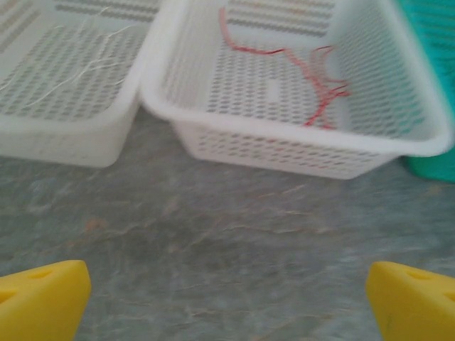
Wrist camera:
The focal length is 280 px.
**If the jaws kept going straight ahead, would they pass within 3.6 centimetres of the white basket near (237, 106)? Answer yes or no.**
Yes.

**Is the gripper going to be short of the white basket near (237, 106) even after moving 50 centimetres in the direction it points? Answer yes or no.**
No.

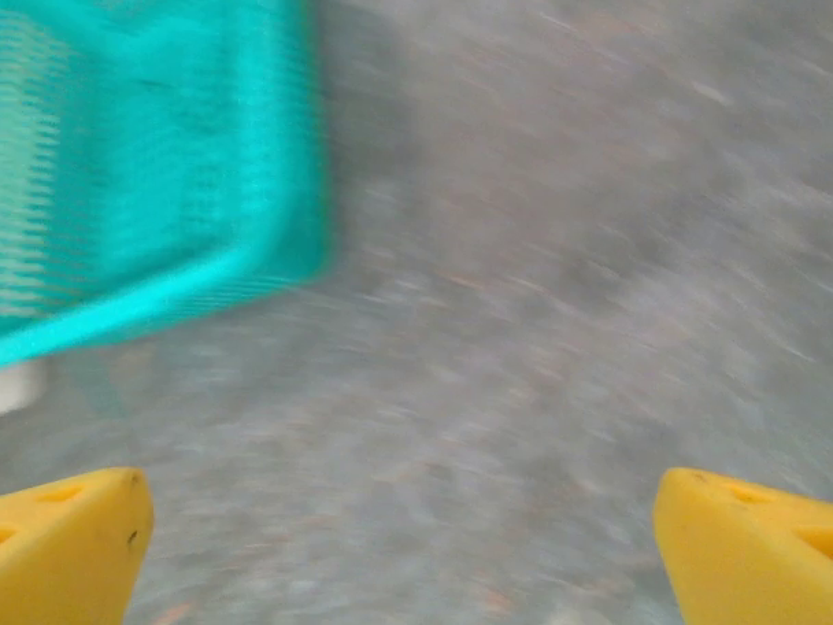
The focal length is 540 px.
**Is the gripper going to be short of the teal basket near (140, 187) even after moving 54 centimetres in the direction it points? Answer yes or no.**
No.

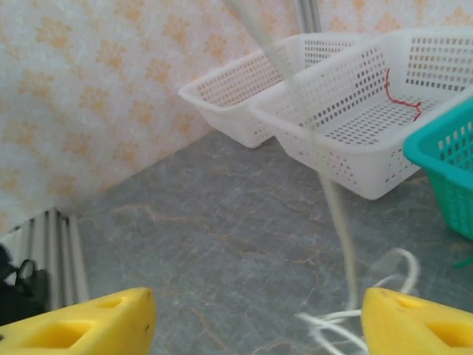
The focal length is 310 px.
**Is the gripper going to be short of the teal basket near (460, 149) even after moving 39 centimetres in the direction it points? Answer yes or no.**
No.

